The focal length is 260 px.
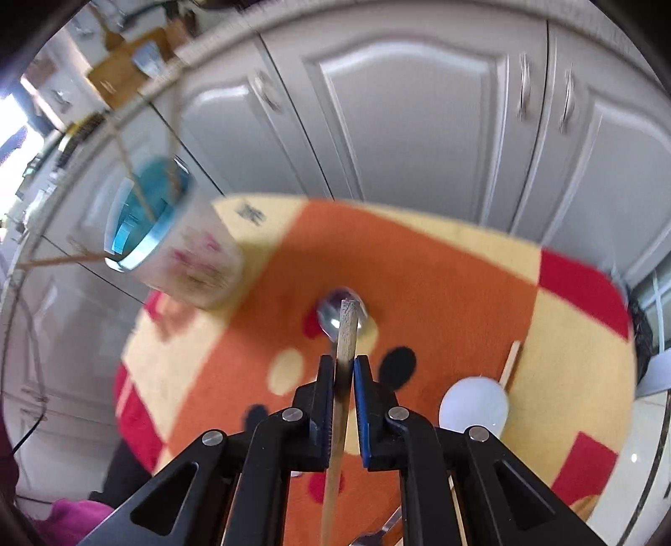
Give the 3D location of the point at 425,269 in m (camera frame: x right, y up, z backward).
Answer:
(0.075, 0.025, -0.213)

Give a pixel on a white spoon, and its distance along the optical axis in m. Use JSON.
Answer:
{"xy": [473, 404], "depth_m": 0.146}

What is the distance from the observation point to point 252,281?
262mm

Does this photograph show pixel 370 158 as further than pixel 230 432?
Yes

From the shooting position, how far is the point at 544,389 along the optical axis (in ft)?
0.466

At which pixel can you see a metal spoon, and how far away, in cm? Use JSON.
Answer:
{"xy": [331, 313], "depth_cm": 20.0}

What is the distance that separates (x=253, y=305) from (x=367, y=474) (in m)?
0.185

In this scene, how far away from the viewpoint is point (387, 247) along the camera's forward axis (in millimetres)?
233

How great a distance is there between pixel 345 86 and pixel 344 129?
0.326 feet

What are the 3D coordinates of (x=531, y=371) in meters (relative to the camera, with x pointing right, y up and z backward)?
(0.149, -0.056, -0.152)

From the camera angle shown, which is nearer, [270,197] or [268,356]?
[268,356]

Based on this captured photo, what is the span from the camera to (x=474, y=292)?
19.2 centimetres

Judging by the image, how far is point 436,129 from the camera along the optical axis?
1.132 ft

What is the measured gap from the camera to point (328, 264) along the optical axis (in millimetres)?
243

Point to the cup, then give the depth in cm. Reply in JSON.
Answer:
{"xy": [167, 248], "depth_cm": 17.6}

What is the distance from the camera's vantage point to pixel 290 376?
8.13 inches

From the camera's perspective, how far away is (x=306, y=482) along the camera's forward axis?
0.539 feet

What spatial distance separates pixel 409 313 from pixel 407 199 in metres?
0.423

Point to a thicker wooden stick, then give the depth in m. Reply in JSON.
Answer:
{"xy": [345, 331], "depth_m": 0.116}

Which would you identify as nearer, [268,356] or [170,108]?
[268,356]

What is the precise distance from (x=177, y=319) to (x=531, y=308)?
1.226ft
